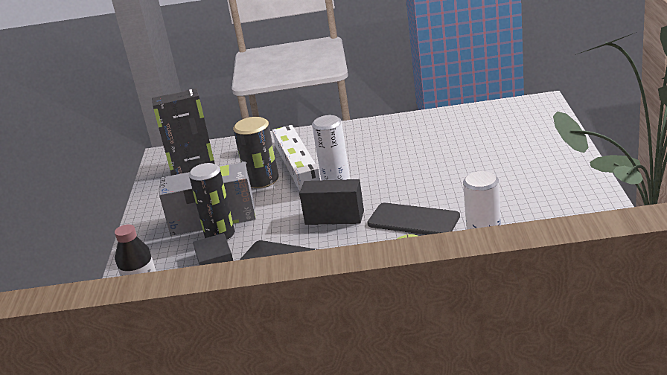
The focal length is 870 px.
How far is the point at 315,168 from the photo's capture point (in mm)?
1593

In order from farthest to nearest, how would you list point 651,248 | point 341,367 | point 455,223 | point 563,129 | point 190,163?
point 190,163 > point 455,223 > point 563,129 > point 341,367 > point 651,248

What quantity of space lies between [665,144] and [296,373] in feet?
2.732

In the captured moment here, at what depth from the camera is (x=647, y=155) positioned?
2.766 m

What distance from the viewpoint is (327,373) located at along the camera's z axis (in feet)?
1.273

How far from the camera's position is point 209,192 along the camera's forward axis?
143.3 centimetres

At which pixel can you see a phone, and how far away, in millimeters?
(413,219), 1455 millimeters

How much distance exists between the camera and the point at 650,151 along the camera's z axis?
3.655 feet

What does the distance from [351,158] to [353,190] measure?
0.245 metres

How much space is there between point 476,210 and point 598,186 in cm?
30.4

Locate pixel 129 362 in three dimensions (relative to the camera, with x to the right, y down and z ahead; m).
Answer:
(-0.090, 0.077, 0.381)

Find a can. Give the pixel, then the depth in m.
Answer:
(211, 200), 1.441 m

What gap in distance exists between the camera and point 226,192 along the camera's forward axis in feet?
4.934

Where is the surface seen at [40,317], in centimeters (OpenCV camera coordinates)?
(-12.4, 5.5, 36.7)

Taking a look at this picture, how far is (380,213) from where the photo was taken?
1.485 meters

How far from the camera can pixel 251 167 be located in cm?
160.9

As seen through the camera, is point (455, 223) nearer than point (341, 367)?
No

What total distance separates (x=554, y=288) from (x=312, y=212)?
112.4 cm

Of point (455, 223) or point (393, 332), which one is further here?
point (455, 223)

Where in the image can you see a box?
[183, 130]
